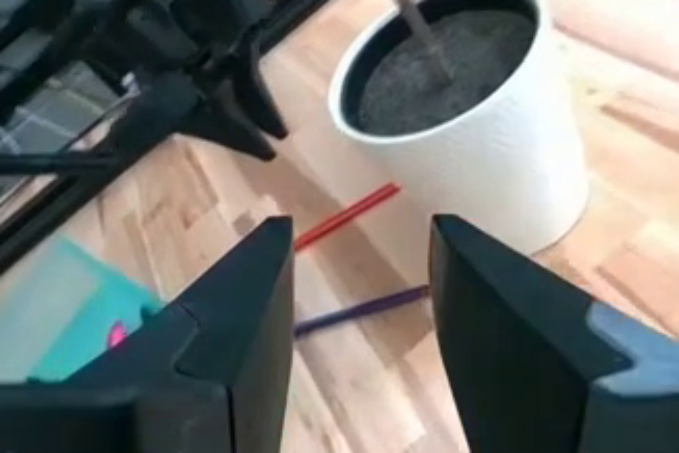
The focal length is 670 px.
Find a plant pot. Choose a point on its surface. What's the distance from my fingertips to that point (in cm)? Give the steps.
Where the fingertips would meet: pixel (369, 243), depth ≈ 10.9 cm
Plant pot: pixel (489, 167), depth ≈ 35.3 cm
Forward = object depth - fingertip depth = 35.3 - 10.9 = 24.4 cm
Right of the fingertips ≈ 8.6 cm
Down from the fingertips ≈ 0.2 cm
Total distance = √(forward² + right² + down²) = √(24.4² + 8.6² + 0.2²) = 25.9 cm
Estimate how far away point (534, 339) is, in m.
0.069
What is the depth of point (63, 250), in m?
0.632
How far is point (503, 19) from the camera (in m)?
0.396
